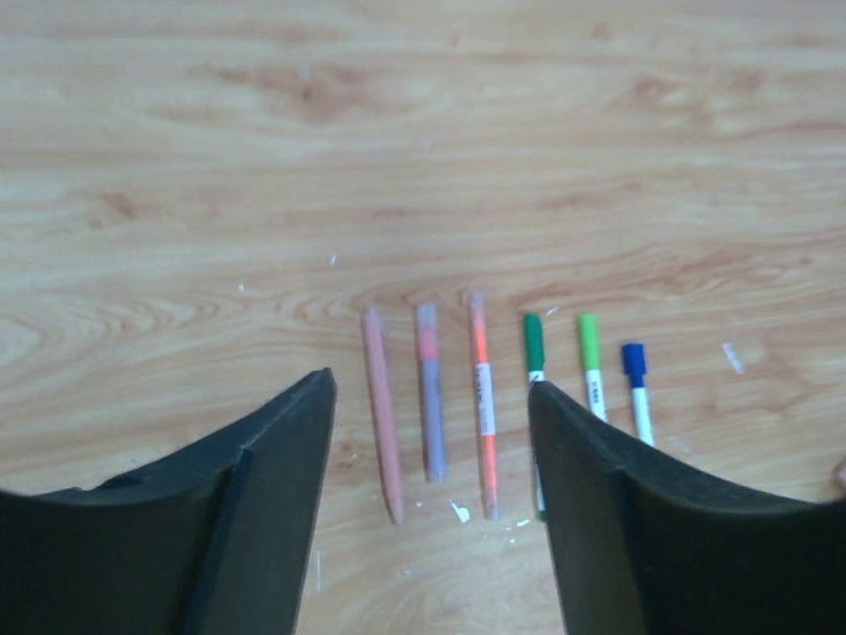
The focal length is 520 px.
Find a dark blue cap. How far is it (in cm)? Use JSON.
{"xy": [632, 351], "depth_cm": 38.0}
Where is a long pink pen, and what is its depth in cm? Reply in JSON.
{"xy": [377, 364], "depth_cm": 34.3}
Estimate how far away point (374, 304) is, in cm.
36.1
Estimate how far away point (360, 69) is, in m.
0.419
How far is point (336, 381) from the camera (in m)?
0.340
